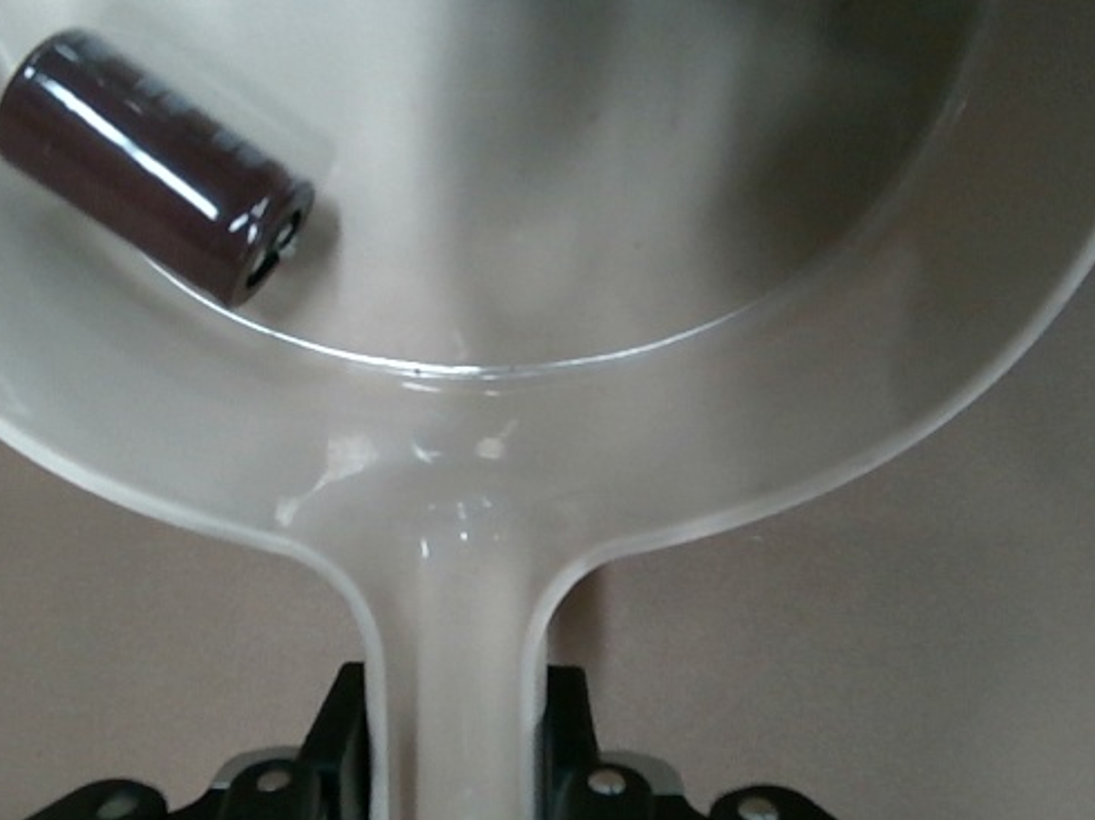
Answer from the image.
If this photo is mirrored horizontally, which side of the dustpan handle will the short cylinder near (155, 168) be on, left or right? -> right
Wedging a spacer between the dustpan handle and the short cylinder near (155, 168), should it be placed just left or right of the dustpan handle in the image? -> left
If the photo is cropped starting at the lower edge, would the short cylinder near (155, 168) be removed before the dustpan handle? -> no
